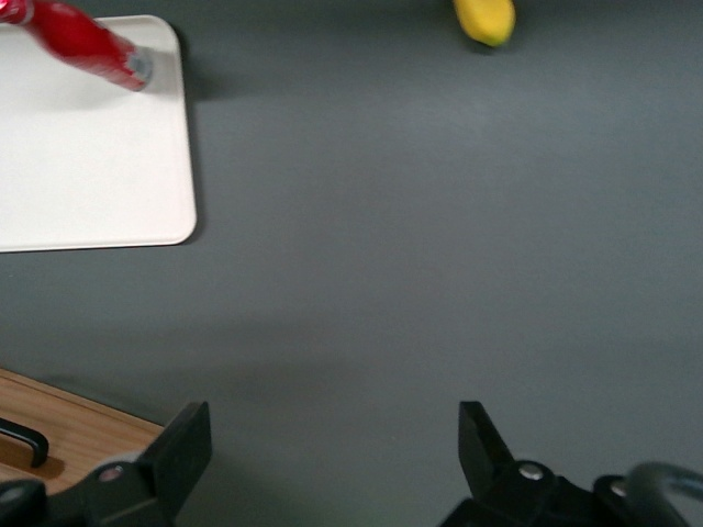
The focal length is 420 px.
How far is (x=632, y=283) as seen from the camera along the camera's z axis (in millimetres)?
533

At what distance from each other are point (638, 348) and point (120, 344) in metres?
0.68

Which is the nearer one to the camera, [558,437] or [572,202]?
[572,202]

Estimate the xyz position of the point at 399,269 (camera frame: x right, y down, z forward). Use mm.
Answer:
(54, 7, 534)

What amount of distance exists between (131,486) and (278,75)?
1.613 ft

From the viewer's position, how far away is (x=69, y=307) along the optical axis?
549mm

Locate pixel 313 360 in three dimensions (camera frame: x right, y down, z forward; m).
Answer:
(-0.056, 0.127, 0.556)

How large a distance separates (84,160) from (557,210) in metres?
0.59

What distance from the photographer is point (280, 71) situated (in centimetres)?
49.8

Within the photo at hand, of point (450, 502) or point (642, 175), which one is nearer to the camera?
point (642, 175)

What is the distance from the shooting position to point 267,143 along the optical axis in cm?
51.1

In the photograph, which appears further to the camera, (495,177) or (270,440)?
(270,440)

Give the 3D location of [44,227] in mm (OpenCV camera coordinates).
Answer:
(-395, -46, 531)

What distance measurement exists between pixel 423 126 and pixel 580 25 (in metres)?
0.21

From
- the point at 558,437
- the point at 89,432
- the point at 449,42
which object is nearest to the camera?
the point at 449,42

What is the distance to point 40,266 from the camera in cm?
54.0

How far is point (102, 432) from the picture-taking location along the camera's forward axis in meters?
0.54

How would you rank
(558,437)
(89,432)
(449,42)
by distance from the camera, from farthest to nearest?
(558,437), (89,432), (449,42)

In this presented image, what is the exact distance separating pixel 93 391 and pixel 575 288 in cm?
65.0

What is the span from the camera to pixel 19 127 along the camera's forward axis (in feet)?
1.68

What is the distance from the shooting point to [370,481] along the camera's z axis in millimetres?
584

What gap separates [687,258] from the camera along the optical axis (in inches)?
20.75

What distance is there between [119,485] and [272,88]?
19.13 inches
